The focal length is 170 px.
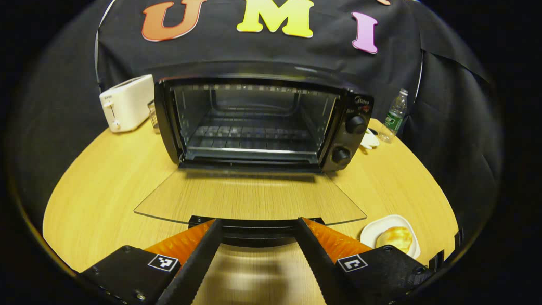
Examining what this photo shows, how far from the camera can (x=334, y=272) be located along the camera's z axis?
2.42 inches

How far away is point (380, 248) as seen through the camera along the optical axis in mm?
68

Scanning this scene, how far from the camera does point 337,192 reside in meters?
0.28

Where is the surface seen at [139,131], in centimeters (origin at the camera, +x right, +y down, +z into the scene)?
(-38.9, -7.3, 37.9)

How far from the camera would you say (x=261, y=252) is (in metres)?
0.18

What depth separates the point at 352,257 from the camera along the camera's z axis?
0.07m

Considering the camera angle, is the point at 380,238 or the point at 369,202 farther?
the point at 369,202

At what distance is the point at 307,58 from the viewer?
58.7cm

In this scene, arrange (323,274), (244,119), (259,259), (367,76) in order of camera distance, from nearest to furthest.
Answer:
1. (323,274)
2. (259,259)
3. (244,119)
4. (367,76)

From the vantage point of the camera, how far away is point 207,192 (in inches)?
10.05

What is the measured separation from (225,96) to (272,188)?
312 mm

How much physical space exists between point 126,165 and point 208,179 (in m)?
0.21

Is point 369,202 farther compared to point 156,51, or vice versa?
point 156,51

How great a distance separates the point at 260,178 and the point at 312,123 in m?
0.16

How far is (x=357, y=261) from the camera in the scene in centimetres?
6.2

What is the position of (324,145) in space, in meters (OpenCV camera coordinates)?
(0.090, -0.014, 0.267)

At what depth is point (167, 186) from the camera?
25.0 cm

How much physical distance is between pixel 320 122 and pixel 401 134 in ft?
2.88

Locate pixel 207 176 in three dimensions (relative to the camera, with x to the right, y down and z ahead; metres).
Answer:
(-0.114, 0.050, 0.283)

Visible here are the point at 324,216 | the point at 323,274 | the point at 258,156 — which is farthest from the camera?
the point at 258,156

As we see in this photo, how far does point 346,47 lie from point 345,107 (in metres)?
0.63

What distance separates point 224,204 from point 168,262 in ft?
0.61
